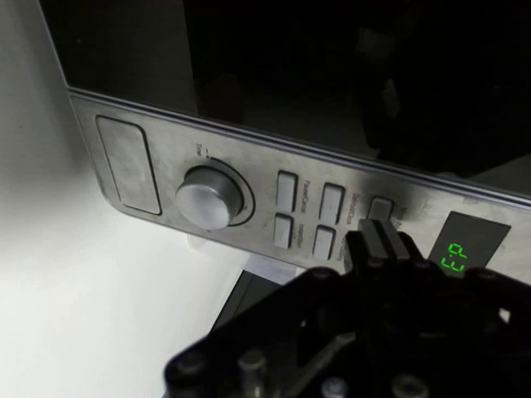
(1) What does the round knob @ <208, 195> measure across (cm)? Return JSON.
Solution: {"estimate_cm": 2.9}
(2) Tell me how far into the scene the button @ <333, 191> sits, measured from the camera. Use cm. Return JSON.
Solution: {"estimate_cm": 17.8}
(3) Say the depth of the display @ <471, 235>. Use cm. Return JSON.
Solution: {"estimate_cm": 17.2}
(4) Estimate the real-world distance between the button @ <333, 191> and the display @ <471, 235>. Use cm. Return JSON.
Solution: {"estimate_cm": 6.1}
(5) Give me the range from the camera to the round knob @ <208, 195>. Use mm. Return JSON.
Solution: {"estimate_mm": 188}
